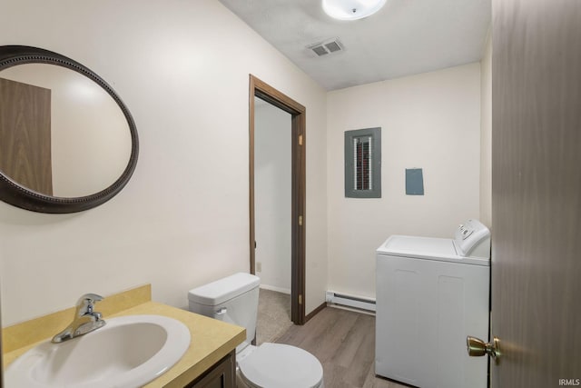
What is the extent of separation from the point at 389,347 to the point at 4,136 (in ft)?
7.48

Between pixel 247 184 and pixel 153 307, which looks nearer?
pixel 153 307

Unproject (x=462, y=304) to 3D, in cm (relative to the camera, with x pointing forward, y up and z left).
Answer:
(179, -68, -106)

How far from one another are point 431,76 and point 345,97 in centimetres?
84

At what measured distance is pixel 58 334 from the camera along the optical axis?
98 cm

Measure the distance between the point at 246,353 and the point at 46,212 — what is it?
45.5 inches

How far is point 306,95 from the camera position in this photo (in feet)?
9.16

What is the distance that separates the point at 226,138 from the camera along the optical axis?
1816 mm

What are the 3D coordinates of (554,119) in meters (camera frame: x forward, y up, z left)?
(0.42, 0.11, -0.38)

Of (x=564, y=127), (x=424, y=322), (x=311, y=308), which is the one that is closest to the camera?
(x=564, y=127)

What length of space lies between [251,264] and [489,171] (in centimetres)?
182

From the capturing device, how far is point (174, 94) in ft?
4.85

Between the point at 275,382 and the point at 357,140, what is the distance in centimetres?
240

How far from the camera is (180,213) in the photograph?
4.96ft

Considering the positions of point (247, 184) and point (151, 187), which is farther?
point (247, 184)

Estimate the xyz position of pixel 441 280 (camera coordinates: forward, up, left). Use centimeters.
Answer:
(185, -55, -96)

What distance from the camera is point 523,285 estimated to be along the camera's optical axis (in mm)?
546

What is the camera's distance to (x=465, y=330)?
178 centimetres

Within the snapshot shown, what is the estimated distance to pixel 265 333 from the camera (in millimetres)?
2582

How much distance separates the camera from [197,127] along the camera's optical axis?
5.28ft

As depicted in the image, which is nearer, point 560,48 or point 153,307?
point 560,48

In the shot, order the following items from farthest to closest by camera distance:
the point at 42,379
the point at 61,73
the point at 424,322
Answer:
the point at 424,322
the point at 61,73
the point at 42,379

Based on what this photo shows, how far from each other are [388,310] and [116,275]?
1673 mm
